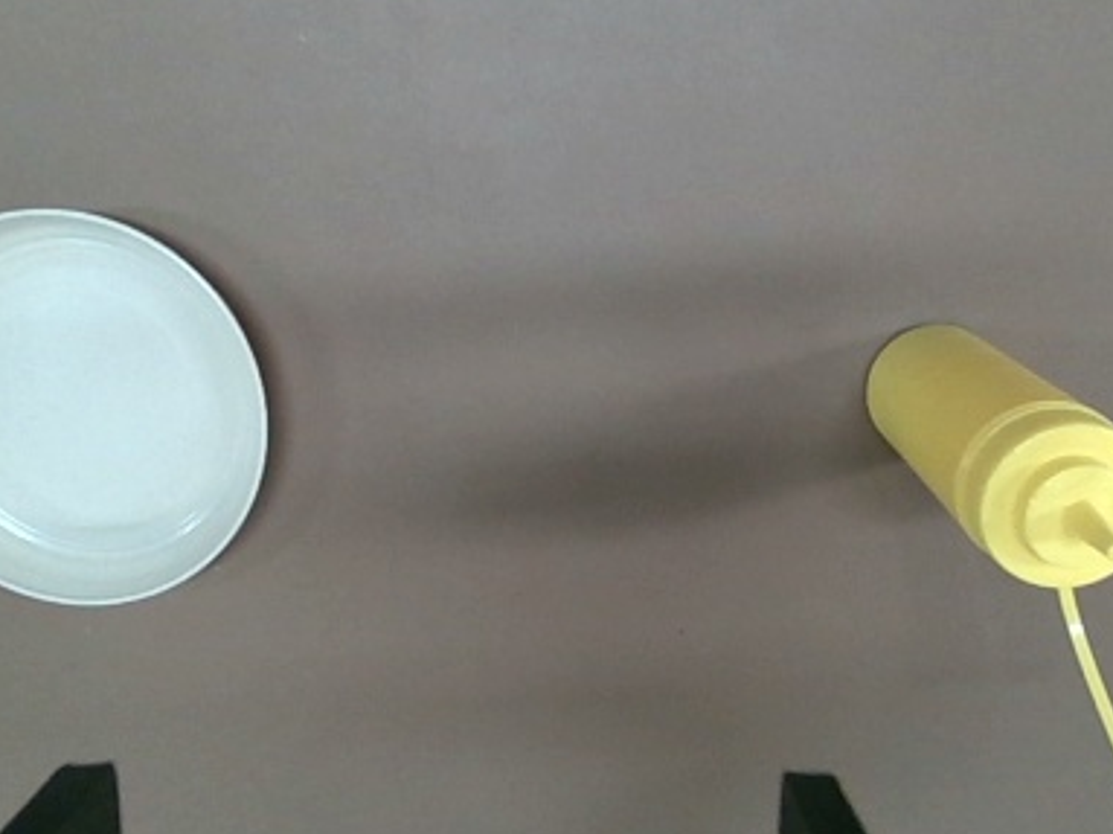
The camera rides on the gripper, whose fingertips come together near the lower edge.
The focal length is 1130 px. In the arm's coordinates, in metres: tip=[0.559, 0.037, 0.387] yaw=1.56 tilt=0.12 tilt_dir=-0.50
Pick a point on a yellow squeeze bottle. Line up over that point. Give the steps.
Yellow squeeze bottle: pixel (1004, 451)
Where the gripper would land: (548, 337)
Error right in the picture ~ 0.163 m
Error up in the picture ~ -0.013 m
Picture right, in the arm's axes = (cos(yaw), sin(yaw)) = (cos(1.56), sin(1.56)) = (0.011, 1.000)
Picture up, in the arm's axes = (-sin(yaw), cos(yaw)) = (-1.000, 0.011)
Move = error right * picture right + error up * picture up = 0.163 * (0.011, 1.000) + (-0.013) * (-1.000, 0.011) = (0.015, 0.163) m
New position = tip + move = (0.559, 0.037) + (0.015, 0.163) = (0.574, 0.200) m
Distance to move = sqrt(0.015**2 + 0.163**2) = 0.164 m
Already lined up (within 0.02 m)? 0.164 >= 0.02, so no
